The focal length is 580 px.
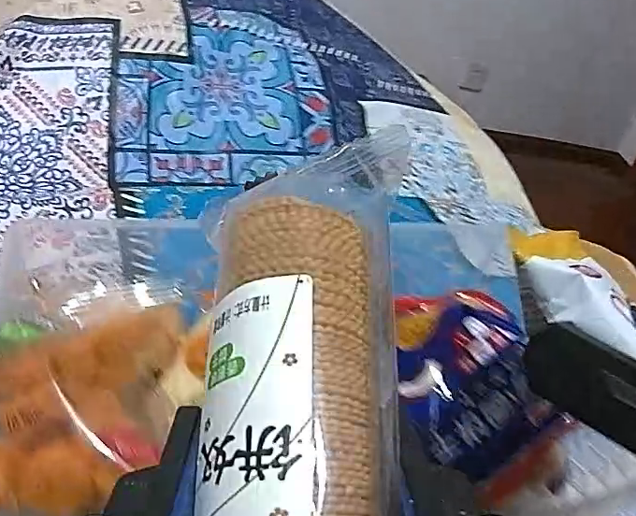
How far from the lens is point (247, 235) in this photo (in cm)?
11.7

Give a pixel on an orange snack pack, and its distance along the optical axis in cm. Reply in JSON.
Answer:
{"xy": [59, 410], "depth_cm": 14.2}

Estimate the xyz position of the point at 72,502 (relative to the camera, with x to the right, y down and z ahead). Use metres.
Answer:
(-0.065, 0.065, 0.133)

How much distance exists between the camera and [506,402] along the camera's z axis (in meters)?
0.20

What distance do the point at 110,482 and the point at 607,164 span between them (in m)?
2.35

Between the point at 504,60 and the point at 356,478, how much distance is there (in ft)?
5.96

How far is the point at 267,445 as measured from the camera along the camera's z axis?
0.293ft

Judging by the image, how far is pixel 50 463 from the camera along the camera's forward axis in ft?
0.44

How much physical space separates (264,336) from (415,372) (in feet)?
0.42

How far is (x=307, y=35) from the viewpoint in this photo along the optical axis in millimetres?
572

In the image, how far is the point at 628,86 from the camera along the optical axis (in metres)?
1.88

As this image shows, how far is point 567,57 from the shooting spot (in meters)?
1.72

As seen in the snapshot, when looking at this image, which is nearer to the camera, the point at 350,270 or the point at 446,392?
the point at 350,270

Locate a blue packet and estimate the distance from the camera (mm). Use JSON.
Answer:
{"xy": [474, 364], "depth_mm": 208}

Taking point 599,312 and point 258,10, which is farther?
point 258,10

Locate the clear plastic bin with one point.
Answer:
[106,258]

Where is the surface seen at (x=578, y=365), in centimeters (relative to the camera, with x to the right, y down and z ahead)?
(5.9, 2.4, 12.0)

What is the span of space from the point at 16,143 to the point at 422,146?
1.191 ft

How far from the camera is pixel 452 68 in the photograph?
165.9cm

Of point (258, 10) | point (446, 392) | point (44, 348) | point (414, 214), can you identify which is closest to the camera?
point (44, 348)
